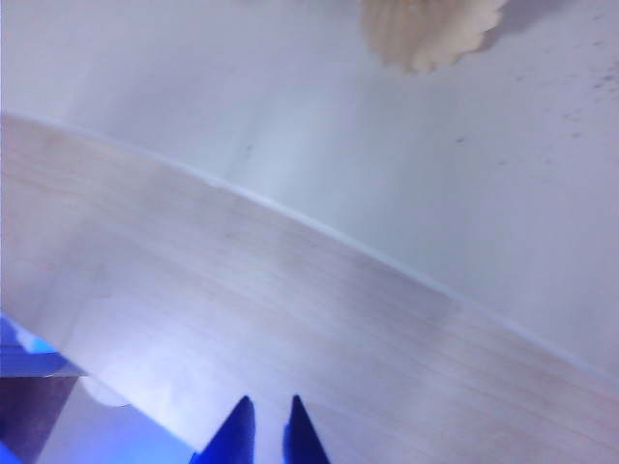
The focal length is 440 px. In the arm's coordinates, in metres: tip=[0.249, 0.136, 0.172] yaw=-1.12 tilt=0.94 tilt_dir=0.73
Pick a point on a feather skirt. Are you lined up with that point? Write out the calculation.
Feather skirt: pixel (430, 33)
Where the gripper would land, going straight down: (405, 394)
Gap right in the image ≈ 0.034 m
Gap up in the image ≈ 0.168 m
Image right, in the arm's axes = (cos(yaw), sin(yaw)) = (cos(-1.12), sin(-1.12)) = (0.436, -0.900)
Image up, in the arm's axes = (-sin(yaw), cos(yaw)) = (0.900, 0.436)
Move = gap right × image right + gap up × image up = 0.034 × (0.436, -0.900) + 0.168 × (0.900, 0.436) = (0.166, 0.043) m
New position = tip + move = (0.249, 0.136) + (0.166, 0.043) = (0.415, 0.179) m
Distance to move = √(0.166² + 0.043²) = 0.171 m
Lined up (within 0.02 m)? 0.171 ≥ 0.02, so no
